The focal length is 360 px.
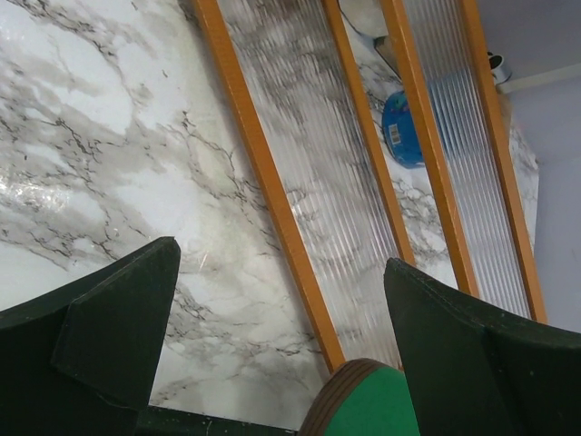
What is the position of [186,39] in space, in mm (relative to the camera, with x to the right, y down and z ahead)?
(-91, -157, 303)

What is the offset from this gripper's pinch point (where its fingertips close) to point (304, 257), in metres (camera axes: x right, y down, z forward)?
(0.017, 0.015, 0.190)

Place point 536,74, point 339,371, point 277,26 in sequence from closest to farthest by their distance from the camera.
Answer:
point 339,371
point 277,26
point 536,74

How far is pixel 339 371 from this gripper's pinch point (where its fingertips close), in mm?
146

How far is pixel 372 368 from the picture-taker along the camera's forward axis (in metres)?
0.255

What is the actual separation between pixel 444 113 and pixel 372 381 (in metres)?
0.200

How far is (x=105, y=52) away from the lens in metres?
0.260

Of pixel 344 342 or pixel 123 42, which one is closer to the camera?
pixel 123 42

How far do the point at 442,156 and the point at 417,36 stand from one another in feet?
0.275

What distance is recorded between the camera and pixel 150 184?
0.274m

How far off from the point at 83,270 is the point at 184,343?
96 millimetres

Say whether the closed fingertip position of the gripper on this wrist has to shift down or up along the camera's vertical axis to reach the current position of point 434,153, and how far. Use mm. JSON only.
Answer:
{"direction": "up", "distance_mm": 66}

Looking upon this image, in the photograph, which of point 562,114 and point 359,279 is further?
point 562,114

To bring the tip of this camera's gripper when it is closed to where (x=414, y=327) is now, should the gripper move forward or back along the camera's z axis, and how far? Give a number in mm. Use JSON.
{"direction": "back", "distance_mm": 39}

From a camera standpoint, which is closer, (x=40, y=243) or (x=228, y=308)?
(x=40, y=243)

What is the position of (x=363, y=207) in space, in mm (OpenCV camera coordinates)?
(87, -18, 438)

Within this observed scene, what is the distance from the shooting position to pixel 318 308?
345 mm

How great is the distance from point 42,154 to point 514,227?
39.5 cm

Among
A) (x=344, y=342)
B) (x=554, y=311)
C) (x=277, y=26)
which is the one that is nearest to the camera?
(x=277, y=26)

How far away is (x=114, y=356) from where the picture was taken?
0.320ft

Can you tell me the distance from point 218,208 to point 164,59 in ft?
0.425

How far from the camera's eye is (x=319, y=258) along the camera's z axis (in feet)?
1.259

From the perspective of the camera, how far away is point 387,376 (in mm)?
249

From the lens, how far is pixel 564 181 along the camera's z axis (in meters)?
0.899

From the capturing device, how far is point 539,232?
882 mm

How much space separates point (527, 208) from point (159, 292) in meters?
0.945

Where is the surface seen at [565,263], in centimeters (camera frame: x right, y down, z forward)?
(63.1, 9.6, 81.5)
